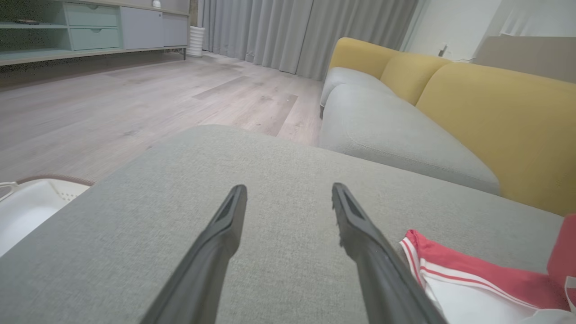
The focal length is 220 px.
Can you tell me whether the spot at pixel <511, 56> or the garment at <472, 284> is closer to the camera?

The garment at <472, 284>

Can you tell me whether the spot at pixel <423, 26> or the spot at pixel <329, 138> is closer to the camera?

The spot at pixel <329, 138>

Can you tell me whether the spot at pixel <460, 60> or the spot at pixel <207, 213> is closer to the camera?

The spot at pixel <207, 213>

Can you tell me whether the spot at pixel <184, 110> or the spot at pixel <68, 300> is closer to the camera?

The spot at pixel <68, 300>

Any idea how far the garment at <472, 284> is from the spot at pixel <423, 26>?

Roughly 331.4 centimetres

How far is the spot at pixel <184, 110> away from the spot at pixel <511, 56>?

Roughly 201.2 centimetres

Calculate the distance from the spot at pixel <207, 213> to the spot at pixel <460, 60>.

Roughly 224.4 centimetres

